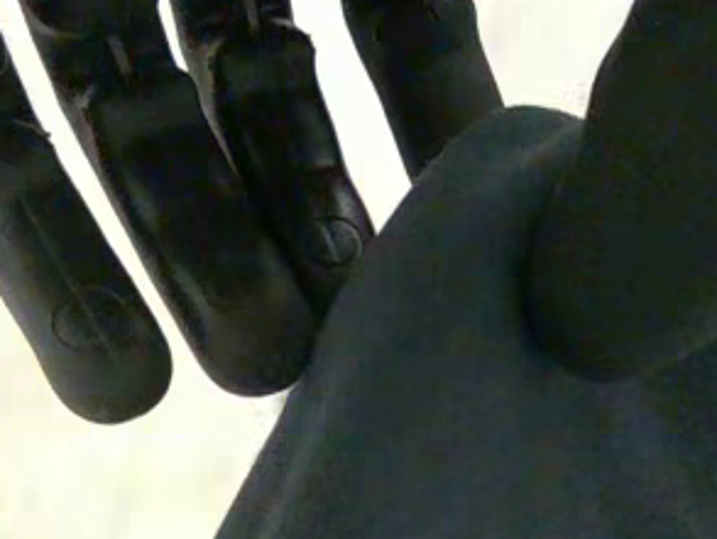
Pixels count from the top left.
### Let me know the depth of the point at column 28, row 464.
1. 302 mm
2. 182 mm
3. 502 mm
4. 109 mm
3

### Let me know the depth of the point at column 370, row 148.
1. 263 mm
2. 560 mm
2

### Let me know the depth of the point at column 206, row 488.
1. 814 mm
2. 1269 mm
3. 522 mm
3

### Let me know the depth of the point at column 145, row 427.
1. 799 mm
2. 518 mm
2

